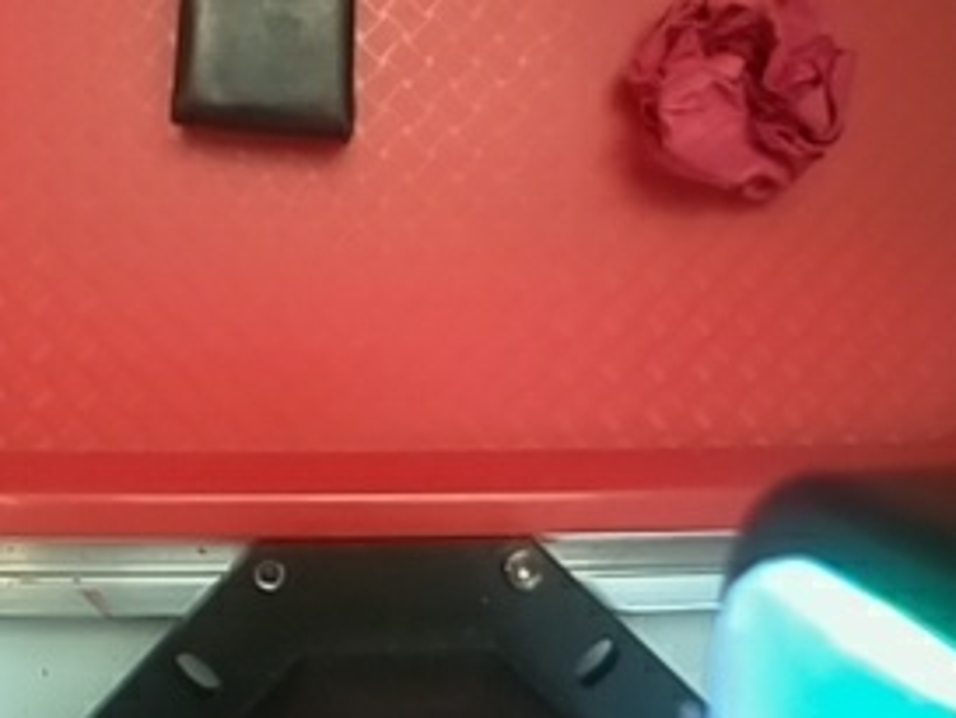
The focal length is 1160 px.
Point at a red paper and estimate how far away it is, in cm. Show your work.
Pixel: (733, 82)
Endpoints: (638, 109), (850, 86)
Span in the image = sqrt((850 - 638)^2 + (109 - 86)^2) = 213 px
Real span: about 4.5 cm
Depth = focal length * real span / span in the image = 1160 * 4.5 / 213 = 24.5 cm
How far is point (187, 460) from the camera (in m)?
0.277
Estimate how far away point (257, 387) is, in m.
0.281
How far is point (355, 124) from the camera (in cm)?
26.8
